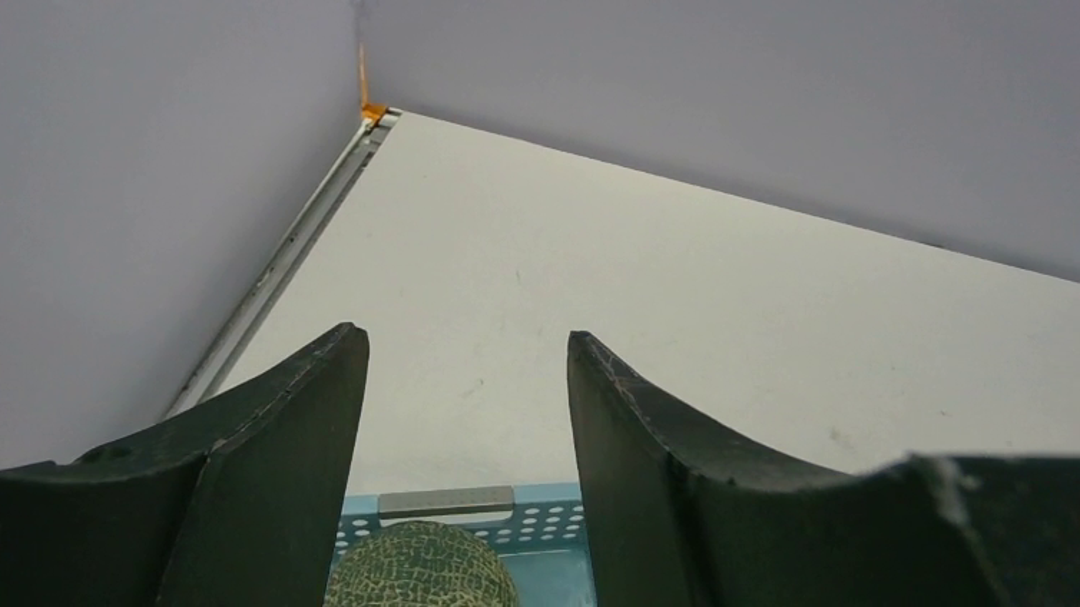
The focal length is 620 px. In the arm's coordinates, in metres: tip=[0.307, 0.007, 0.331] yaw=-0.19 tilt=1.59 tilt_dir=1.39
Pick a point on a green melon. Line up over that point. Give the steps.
Green melon: pixel (423, 564)
Spot straight below the gripper: (444, 575)
Error right in the picture ≈ -0.010 m
Error up in the picture ≈ 0.005 m
Picture right, in the arm's axes = (cos(yaw), sin(yaw)) = (cos(-0.19), sin(-0.19)) = (0.982, -0.189)
Picture up, in the arm's axes = (-sin(yaw), cos(yaw)) = (0.189, 0.982)
Move = error right × picture right + error up × picture up = -0.010 × (0.982, -0.189) + 0.005 × (0.189, 0.982) = (-0.009, 0.007) m
Goal = tip + move = (0.307, 0.007) + (-0.009, 0.007) = (0.298, 0.014) m
Distance to move = √((-0.009)² + 0.007²) = 0.011 m
Lined up before moving (within 0.02 m)? 0.011 < 0.02, so yes
